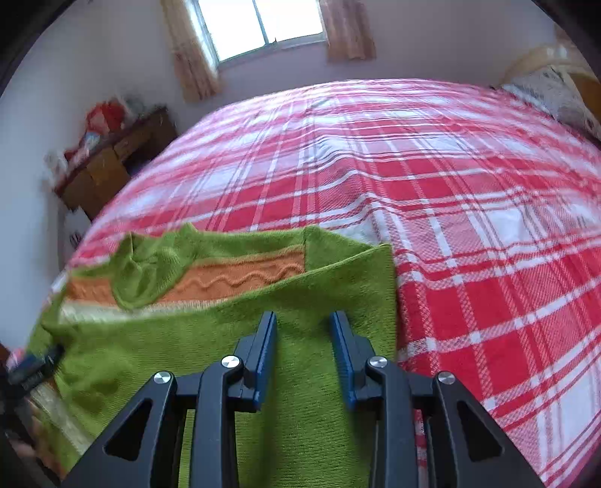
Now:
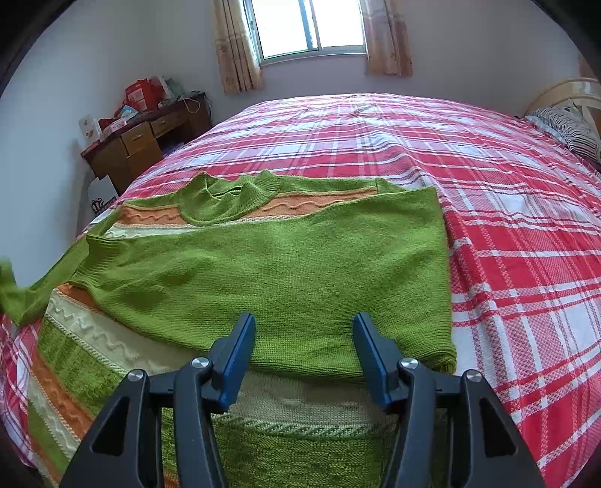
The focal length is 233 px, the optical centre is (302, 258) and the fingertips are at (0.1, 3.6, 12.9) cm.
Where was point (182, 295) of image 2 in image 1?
[114, 404]
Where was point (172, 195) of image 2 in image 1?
[108, 260]
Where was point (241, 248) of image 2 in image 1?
[151, 354]
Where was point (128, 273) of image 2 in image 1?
[78, 368]
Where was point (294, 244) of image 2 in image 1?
[199, 354]
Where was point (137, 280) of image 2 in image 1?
[83, 382]
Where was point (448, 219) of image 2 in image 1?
[404, 302]
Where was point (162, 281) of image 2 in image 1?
[99, 388]
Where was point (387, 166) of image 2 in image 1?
[330, 194]
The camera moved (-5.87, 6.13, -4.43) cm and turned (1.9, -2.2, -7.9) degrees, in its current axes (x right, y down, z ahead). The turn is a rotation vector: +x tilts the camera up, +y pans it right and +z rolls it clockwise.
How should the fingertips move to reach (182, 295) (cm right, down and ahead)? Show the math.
In image 1: (114, 404)
Lens distortion: too large to triangulate
Estimated depth ≈ 14.1 cm
Right of the camera ≈ -8.1 cm
Down from the camera ≈ 2.5 cm
From the fingertips = (right, down, depth) − fingertips = (-8.1, 2.5, 14.1) − (0.1, 3.6, 12.9) = (-8.2, -1.1, 1.2) cm
Between the fingers? no
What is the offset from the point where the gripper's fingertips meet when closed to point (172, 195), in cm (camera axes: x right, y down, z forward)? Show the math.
In image 1: (108, 260)
Lens distortion: too large to triangulate
Estimated depth ≈ 25.6 cm
Right of the camera ≈ -16.6 cm
Down from the camera ≈ -8.0 cm
From the fingertips = (right, down, depth) − fingertips = (-16.6, -8.0, 25.6) − (0.1, 3.6, 12.9) = (-16.7, -11.6, 12.7) cm
Between the fingers? no
